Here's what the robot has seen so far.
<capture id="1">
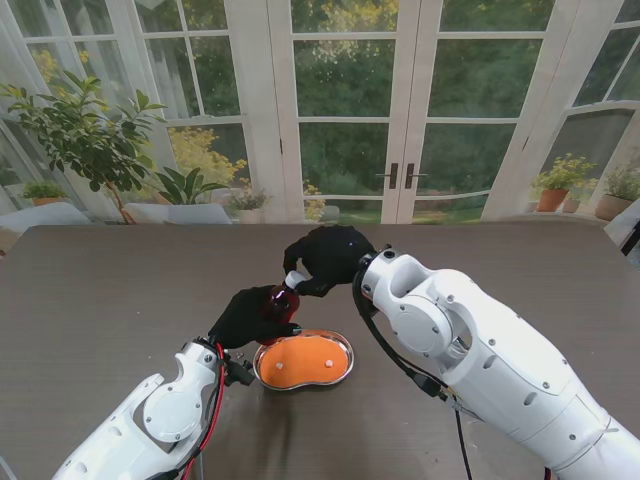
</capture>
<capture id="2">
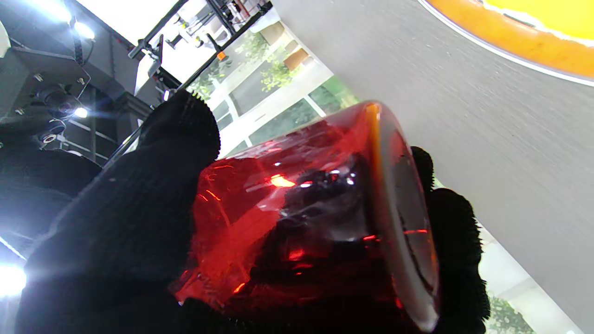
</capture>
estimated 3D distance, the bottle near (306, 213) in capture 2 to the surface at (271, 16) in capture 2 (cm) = 99.9
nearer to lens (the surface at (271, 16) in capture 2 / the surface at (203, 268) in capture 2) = surface at (203, 268) in capture 2
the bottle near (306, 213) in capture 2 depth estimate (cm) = 7.5
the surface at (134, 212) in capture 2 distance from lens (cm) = 6.0
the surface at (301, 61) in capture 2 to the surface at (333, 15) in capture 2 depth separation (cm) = 39.2
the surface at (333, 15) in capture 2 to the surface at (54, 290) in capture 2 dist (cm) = 45.4
